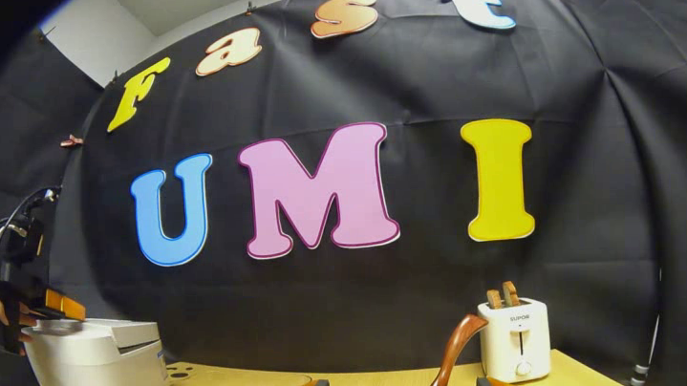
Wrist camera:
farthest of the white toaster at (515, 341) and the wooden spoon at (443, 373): white toaster
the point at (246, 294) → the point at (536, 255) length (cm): 72.0
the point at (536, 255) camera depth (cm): 58.3
